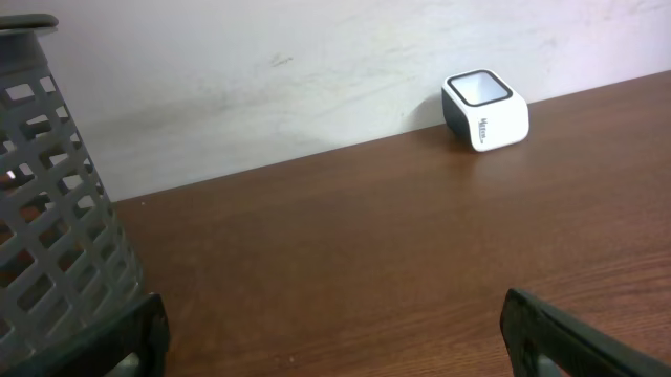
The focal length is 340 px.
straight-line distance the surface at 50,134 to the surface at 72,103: 0.396 metres
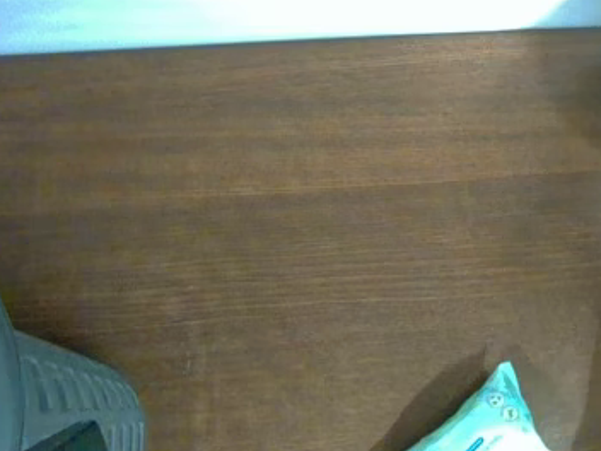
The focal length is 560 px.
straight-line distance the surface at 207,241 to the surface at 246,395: 0.133 metres
